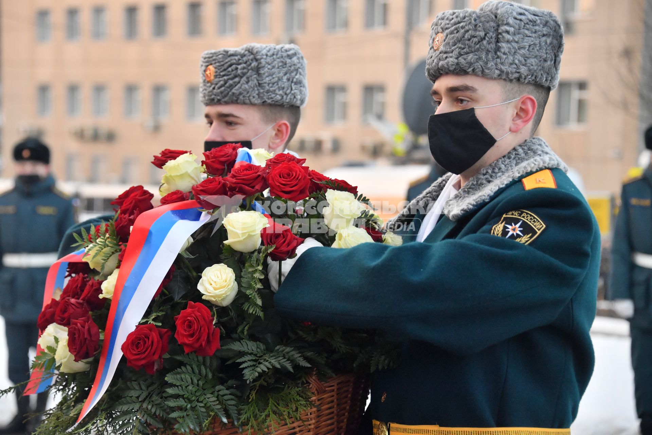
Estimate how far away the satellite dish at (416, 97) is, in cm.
869.5
